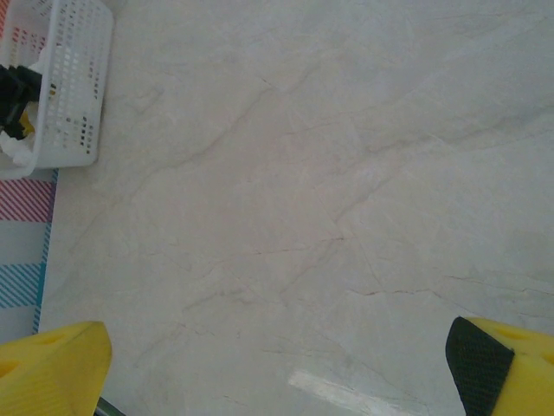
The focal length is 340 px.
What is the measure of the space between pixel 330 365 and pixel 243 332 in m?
0.102

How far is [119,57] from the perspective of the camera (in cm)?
57.5

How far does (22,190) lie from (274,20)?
613 mm

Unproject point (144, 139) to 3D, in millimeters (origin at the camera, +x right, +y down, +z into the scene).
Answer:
(-193, -103, 507)

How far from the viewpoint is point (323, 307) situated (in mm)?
310

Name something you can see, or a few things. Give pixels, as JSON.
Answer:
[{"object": "white mesh basket", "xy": [74, 79]}]

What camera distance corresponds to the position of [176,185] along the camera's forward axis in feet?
1.481

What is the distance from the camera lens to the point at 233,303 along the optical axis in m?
0.373

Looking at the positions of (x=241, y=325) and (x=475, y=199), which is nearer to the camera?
(x=475, y=199)

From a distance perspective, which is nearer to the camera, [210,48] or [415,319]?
[415,319]

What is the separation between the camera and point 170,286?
0.436 m

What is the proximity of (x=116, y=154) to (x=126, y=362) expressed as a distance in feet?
1.042

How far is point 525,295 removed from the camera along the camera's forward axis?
225 millimetres

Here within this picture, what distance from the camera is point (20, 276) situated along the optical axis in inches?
26.80

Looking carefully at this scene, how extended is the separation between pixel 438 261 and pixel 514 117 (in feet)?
0.379

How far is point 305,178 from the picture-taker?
33.4 cm

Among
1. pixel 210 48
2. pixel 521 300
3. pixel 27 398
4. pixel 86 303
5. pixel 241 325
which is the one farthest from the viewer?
pixel 86 303

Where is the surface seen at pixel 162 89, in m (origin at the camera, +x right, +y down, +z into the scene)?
(-0.161, -0.174, 0.492)
